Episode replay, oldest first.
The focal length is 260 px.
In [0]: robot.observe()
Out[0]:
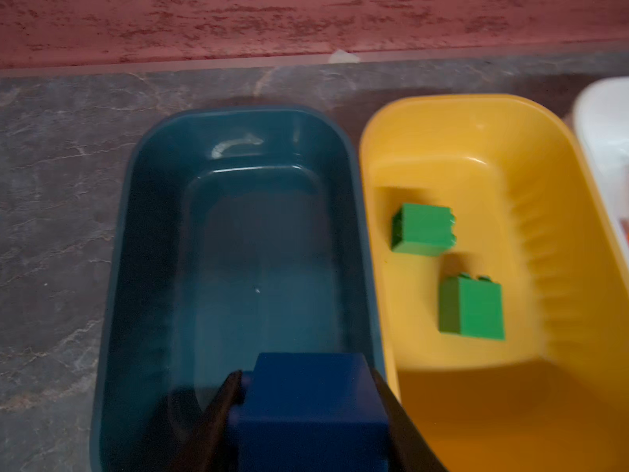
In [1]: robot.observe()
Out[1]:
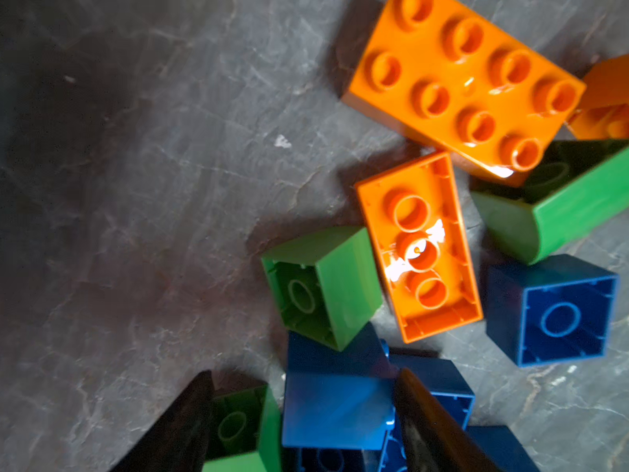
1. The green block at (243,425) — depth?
120 millimeters
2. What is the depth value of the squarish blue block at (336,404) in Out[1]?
94 millimeters
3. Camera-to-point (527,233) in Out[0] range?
241 millimeters
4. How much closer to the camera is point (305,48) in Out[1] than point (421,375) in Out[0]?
122 millimeters
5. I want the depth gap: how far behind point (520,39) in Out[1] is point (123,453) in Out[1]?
49 millimeters
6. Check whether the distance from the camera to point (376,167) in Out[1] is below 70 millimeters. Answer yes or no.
no
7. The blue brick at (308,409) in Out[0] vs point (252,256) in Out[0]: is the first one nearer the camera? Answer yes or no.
yes
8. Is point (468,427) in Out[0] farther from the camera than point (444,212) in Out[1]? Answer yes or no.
yes
